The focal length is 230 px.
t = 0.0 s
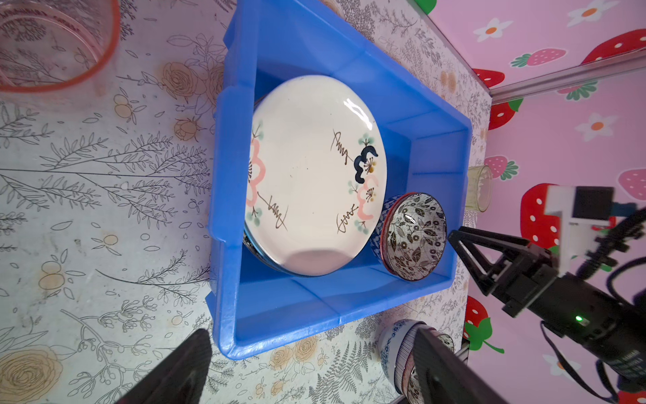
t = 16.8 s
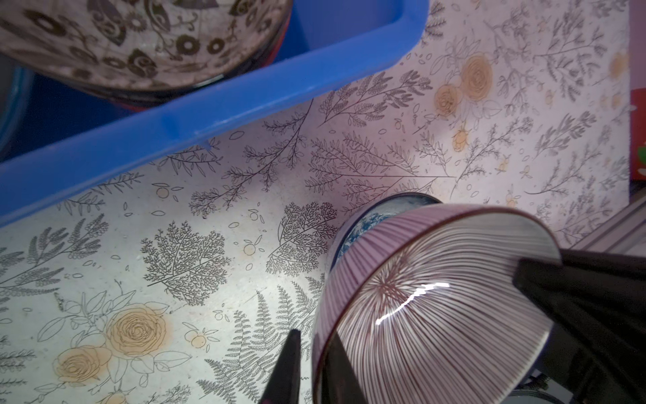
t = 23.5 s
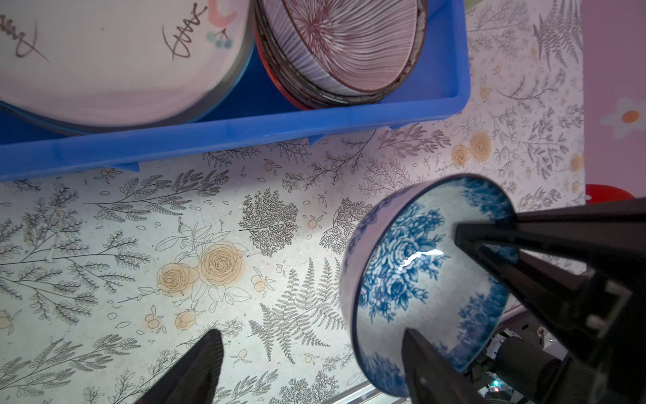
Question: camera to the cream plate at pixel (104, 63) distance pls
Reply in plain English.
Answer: In this image, the depth of the cream plate at pixel (104, 63) is roughly 155 mm.

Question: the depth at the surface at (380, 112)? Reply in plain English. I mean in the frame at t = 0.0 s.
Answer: In camera coordinates, the surface at (380, 112) has a depth of 319 mm.

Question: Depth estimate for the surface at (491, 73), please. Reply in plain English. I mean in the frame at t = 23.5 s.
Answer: The estimated depth of the surface at (491, 73) from the camera is 311 mm.

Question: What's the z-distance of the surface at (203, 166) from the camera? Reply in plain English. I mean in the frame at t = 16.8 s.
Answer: From the lens, the surface at (203, 166) is about 165 mm away.

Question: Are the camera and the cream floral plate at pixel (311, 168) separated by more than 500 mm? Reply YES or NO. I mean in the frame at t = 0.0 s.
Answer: NO

